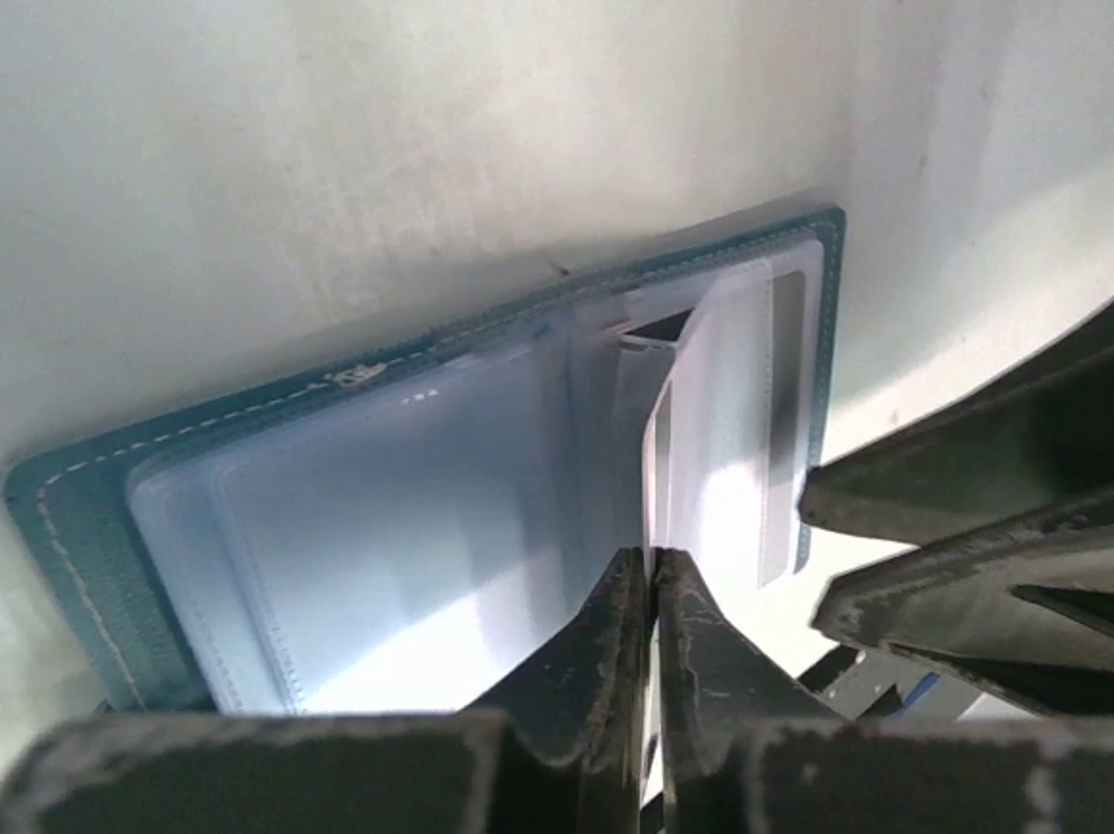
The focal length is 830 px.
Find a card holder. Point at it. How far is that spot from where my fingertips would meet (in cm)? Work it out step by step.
Where the fingertips would meet: pixel (650, 564), depth ~ 14.9 cm
Card holder: pixel (328, 540), depth ~ 12.4 cm
Ahead = object depth - fingertip depth = 12.4 - 14.9 = -2.5 cm
Right of the fingertips ~ -4.8 cm
Down from the fingertips ~ -0.6 cm
Distance = sqrt(ahead**2 + right**2 + down**2) = sqrt((-2.5)**2 + (-4.8)**2 + (-0.6)**2) = 5.4 cm
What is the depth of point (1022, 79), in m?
0.219
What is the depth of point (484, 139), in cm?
12.5
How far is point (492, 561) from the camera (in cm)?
15.0
